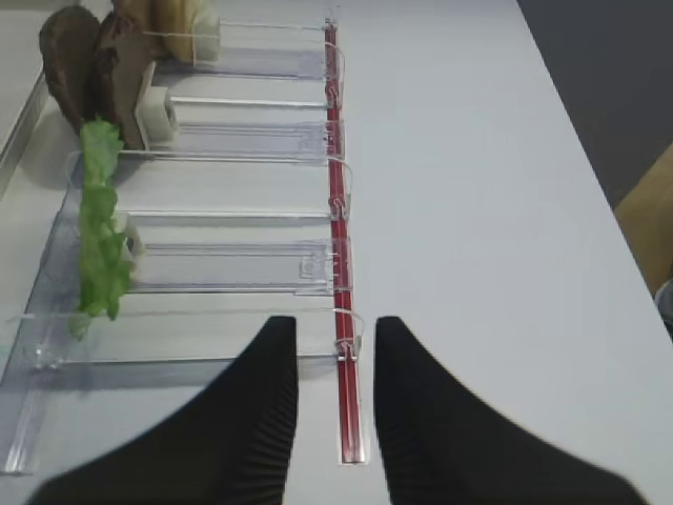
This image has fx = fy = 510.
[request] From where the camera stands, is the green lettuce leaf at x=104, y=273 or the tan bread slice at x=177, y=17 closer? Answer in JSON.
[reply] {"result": "green lettuce leaf"}
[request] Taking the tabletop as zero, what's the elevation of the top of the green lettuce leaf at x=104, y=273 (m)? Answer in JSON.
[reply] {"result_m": 0.107}
